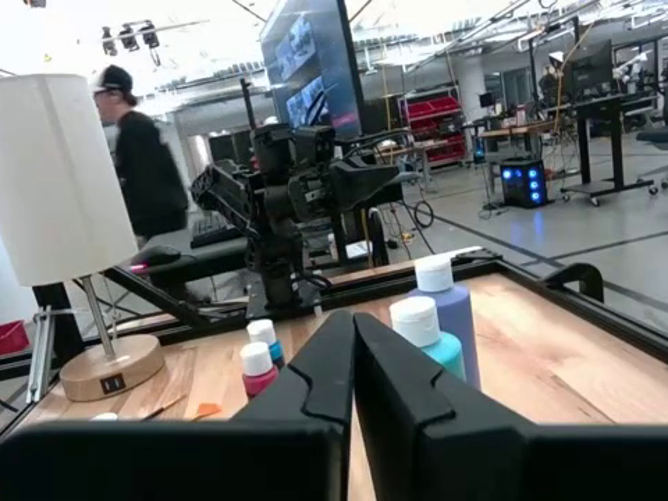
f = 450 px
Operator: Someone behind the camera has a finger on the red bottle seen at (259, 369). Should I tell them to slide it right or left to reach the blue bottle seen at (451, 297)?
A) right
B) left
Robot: A
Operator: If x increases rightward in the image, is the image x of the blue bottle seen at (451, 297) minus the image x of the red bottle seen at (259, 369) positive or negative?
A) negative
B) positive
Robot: B
